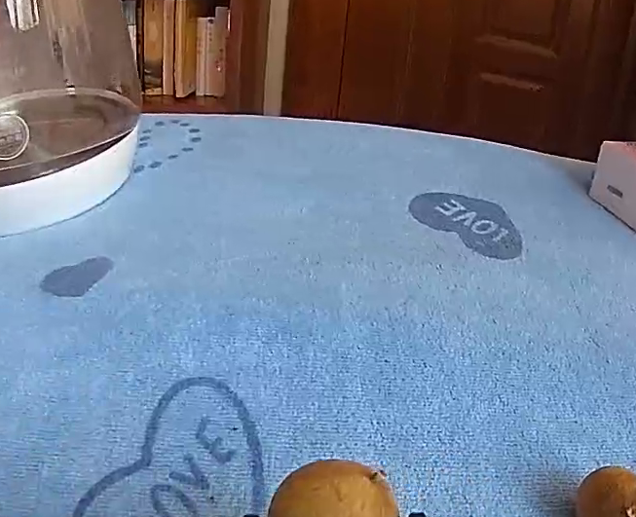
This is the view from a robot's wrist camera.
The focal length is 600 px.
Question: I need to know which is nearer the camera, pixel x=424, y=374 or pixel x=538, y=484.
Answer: Pixel x=538, y=484.

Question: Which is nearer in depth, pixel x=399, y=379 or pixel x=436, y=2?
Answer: Pixel x=399, y=379.

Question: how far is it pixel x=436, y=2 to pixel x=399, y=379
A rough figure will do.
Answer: 1203 millimetres.

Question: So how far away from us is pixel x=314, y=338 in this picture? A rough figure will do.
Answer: 234 millimetres.

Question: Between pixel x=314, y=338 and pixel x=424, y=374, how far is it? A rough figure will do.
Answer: 45 millimetres.

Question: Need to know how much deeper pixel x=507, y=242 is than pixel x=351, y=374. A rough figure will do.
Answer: 106 millimetres.

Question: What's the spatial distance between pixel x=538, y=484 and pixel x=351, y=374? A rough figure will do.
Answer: 79 millimetres.

